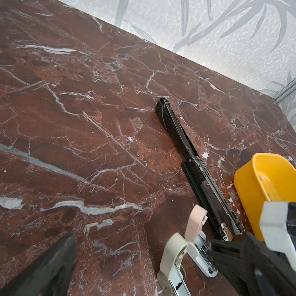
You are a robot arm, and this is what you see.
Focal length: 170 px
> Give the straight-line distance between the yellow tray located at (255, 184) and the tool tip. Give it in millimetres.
283 mm.
